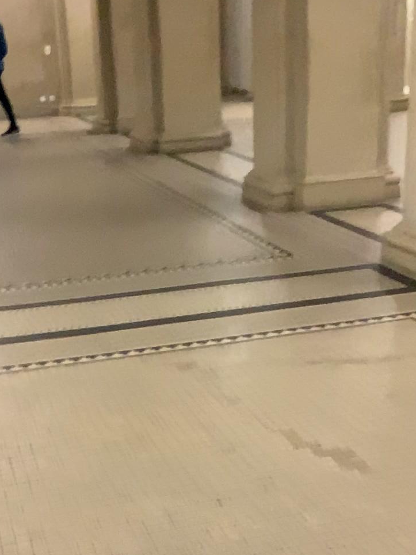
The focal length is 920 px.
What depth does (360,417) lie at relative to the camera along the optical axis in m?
3.55

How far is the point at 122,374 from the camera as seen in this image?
13.4 ft

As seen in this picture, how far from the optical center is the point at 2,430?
11.5ft

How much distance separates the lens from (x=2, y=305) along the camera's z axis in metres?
4.97

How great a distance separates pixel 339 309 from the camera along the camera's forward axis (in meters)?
4.90

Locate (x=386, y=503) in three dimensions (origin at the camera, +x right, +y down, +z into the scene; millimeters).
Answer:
(567, 718, 2897)

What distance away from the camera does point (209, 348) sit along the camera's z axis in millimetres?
4381

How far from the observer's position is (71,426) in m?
3.53

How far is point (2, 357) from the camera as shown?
4.33 meters

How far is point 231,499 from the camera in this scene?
2.94 metres
